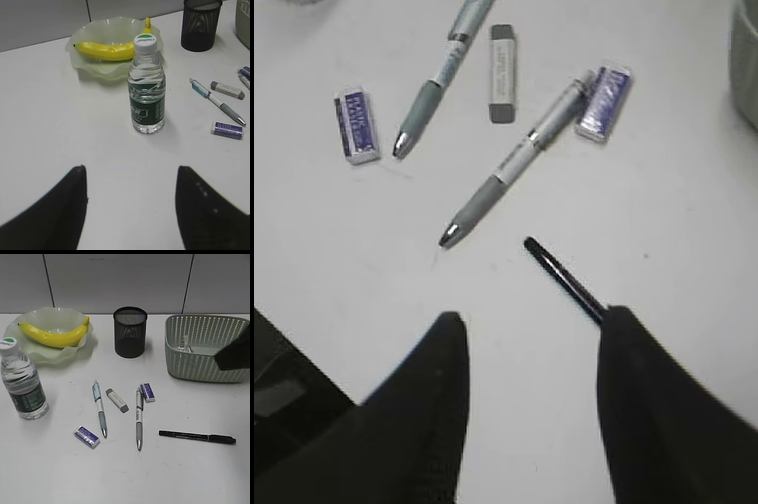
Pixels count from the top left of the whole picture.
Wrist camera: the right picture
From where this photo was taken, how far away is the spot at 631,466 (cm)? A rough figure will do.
around 9 centimetres
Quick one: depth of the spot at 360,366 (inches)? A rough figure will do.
around 14 inches
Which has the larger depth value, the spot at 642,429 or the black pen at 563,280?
the black pen at 563,280
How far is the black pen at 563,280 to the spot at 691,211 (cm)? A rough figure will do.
around 9 centimetres
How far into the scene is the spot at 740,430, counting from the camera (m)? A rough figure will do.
around 0.08 metres
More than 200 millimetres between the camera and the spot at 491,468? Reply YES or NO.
YES
